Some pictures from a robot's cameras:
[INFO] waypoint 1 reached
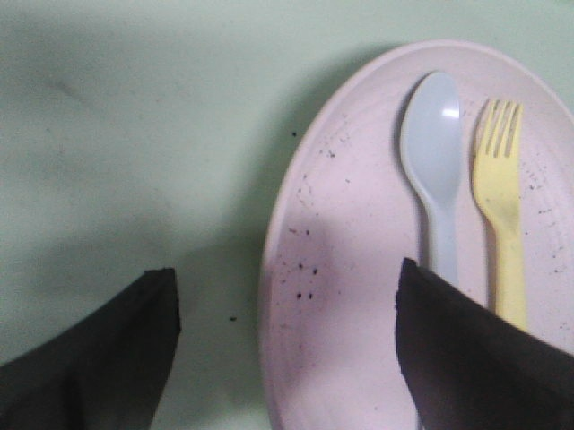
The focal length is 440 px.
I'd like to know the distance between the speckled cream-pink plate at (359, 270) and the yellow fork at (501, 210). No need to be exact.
8 cm
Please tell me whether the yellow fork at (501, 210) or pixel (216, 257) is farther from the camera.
the yellow fork at (501, 210)
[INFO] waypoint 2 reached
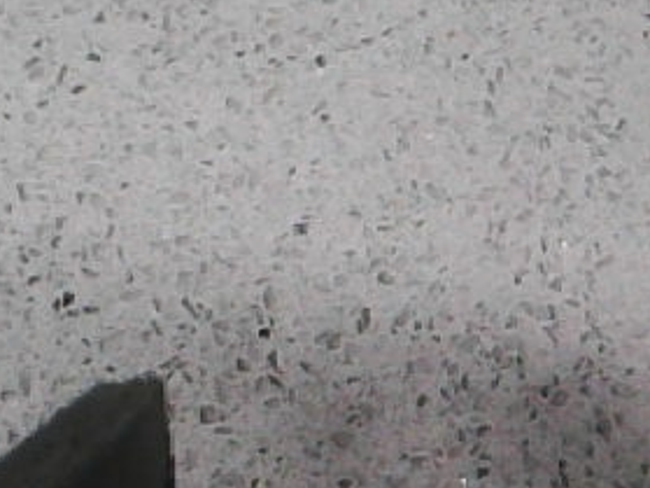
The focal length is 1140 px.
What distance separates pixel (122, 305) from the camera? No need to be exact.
20 cm
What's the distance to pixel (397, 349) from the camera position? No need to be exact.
20 cm
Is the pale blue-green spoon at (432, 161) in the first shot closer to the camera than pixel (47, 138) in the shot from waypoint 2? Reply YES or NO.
YES
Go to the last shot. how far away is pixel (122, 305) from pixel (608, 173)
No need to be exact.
9 cm
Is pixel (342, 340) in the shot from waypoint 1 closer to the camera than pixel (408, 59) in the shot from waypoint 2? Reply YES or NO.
YES
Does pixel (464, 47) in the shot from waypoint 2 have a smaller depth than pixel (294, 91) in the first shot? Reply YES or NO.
NO
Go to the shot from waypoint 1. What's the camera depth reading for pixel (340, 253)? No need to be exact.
16 cm
